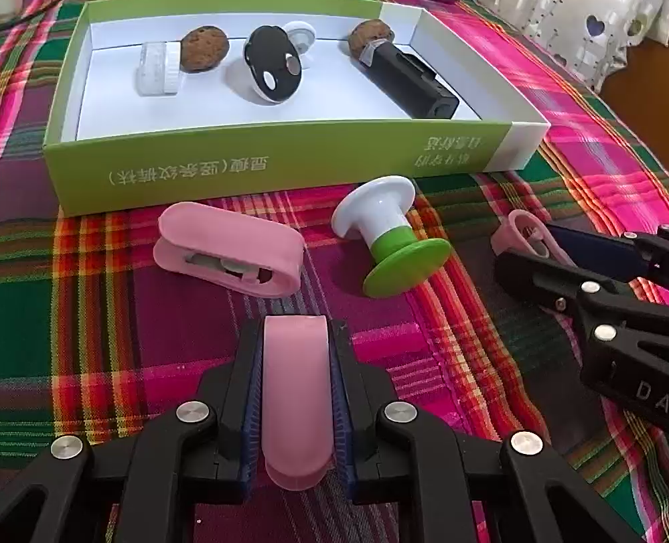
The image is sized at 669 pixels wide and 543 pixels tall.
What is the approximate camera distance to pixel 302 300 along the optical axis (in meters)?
0.142

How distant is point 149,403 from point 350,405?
6.3 cm

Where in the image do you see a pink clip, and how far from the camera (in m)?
(298, 402), 0.103 m

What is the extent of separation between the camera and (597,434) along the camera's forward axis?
0.446 ft

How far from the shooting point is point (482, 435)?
5.04 inches

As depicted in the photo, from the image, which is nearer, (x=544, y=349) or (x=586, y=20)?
(x=544, y=349)

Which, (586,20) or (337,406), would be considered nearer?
(337,406)

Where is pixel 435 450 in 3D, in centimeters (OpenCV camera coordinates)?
(2.0, 3.4, 7.2)

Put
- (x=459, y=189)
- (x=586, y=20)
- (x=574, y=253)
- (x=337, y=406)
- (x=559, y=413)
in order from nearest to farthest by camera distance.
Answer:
(x=337, y=406) → (x=559, y=413) → (x=574, y=253) → (x=459, y=189) → (x=586, y=20)

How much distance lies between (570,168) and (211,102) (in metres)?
0.232

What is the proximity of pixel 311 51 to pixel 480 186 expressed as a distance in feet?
0.467

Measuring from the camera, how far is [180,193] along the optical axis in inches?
5.71

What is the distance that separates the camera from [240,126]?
130mm

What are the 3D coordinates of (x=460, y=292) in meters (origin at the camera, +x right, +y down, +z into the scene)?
(0.051, 0.009, 0.161)

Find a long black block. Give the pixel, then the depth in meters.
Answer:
[412,84], 0.216 meters

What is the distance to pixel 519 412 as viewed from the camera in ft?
0.445

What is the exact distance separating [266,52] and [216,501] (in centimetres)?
19.4

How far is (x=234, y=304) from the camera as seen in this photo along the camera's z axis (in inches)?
5.29

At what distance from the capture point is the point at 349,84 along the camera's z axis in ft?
0.753
